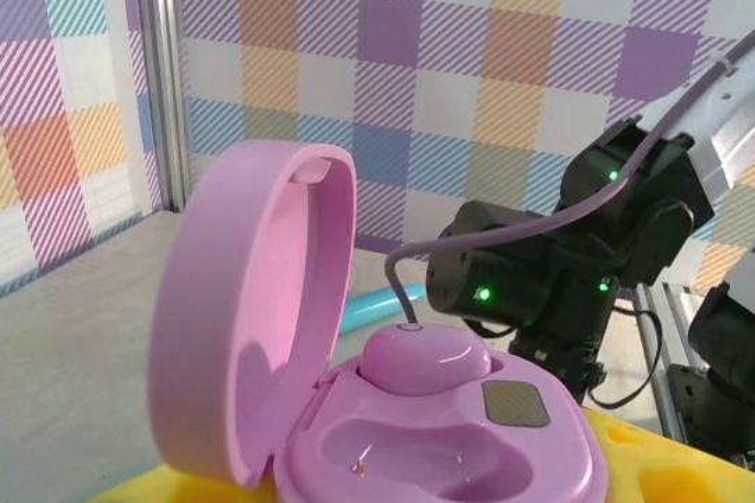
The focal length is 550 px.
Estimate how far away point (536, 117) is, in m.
0.744
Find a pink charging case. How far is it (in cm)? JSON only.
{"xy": [438, 475], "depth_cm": 7.1}
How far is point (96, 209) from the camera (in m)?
0.749
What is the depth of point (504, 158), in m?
0.775
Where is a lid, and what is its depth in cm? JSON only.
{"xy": [224, 406], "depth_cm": 6.0}
